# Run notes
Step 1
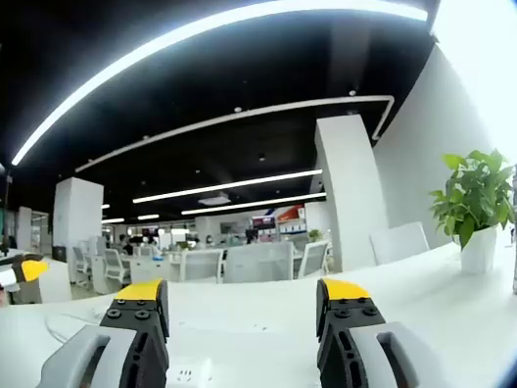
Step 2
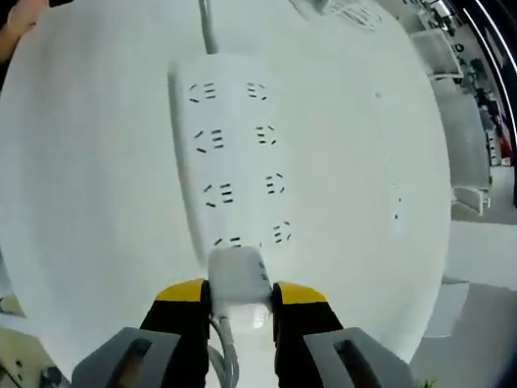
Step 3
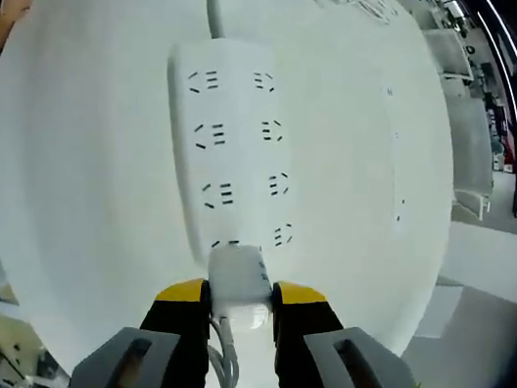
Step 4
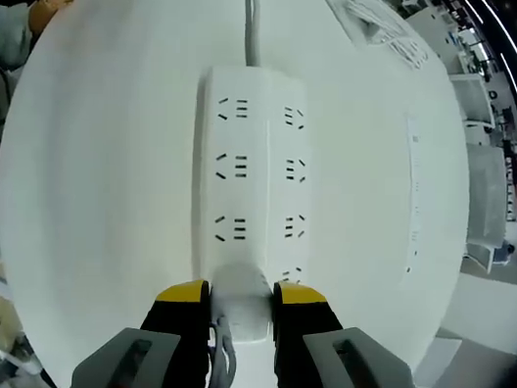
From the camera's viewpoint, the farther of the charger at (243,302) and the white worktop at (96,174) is the white worktop.
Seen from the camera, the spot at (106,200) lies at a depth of 0.5 feet.
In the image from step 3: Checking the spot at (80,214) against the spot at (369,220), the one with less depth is the spot at (80,214).
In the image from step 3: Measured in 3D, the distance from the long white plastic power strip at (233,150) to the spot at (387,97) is 1.0 feet.
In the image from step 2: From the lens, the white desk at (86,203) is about 0.5 feet away.
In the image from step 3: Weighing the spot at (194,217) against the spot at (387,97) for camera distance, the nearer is the spot at (194,217).
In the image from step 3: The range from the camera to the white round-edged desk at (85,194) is 0.4 feet.
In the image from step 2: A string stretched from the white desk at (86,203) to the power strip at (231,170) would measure 0.5 feet.
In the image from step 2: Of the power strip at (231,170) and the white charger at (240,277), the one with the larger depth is the power strip.
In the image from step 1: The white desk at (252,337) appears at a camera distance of 1.2 feet.
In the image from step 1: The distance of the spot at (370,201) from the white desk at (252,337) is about 8.5 feet.
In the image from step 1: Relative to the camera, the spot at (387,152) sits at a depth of 10.5 feet.
